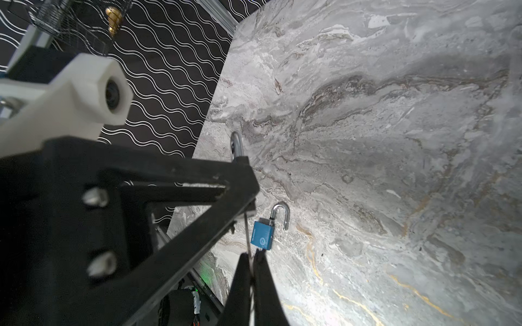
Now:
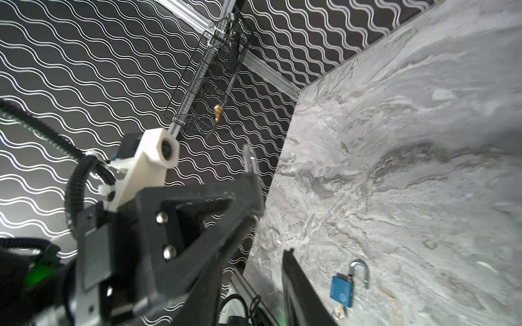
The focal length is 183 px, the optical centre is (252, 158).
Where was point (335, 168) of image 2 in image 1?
[266, 110]
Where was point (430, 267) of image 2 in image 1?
[345, 200]
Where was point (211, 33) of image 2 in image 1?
out of view
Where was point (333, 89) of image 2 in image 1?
[273, 20]
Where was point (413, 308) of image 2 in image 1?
[325, 241]
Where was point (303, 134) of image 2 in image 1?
[237, 74]
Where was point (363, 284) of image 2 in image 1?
[283, 226]
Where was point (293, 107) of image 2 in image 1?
[229, 43]
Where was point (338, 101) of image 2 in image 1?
[276, 33]
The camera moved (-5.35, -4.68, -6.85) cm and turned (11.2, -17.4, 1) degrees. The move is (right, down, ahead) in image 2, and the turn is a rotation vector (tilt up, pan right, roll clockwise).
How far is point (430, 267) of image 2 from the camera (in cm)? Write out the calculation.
Match in image 1: (345, 200)
Lens distortion: small, but non-square pixels can throw off triangulation
Depth by eye ≈ 24.3 cm
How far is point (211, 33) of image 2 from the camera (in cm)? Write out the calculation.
Match in image 1: out of view, so can't triangulate
Depth by eye ≈ 67.5 cm
